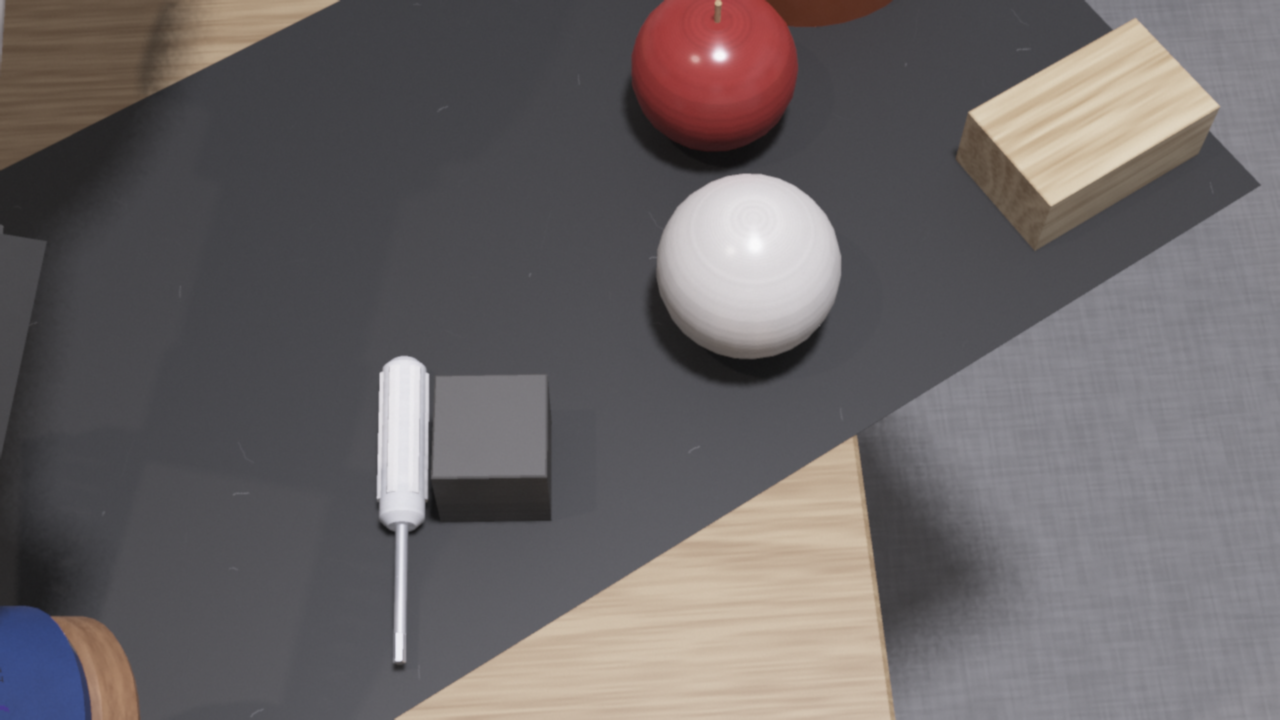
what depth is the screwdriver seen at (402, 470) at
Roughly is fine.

about 0.67 meters

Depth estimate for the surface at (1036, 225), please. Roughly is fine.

about 0.72 meters

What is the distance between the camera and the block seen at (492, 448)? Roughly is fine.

about 0.65 meters

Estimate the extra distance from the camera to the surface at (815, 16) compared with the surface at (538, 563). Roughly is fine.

about 0.10 meters

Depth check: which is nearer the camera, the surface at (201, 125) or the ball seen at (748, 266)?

the ball seen at (748, 266)

